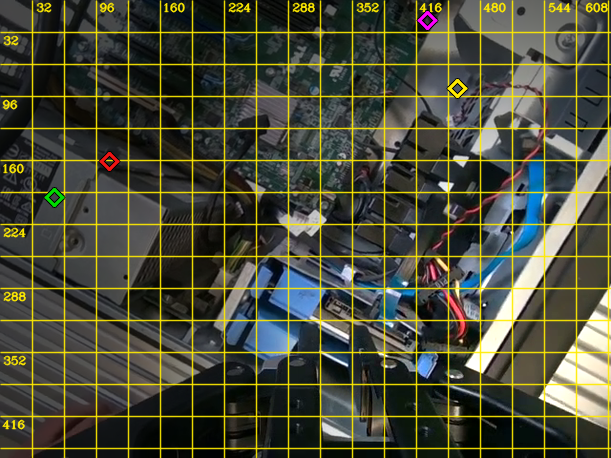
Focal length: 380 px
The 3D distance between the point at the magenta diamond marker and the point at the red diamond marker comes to 28.8 cm.
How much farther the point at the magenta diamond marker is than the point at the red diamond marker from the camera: 9.9 cm.
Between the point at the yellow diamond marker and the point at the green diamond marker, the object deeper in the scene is the point at the yellow diamond marker.
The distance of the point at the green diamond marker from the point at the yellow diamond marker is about 33.4 cm.
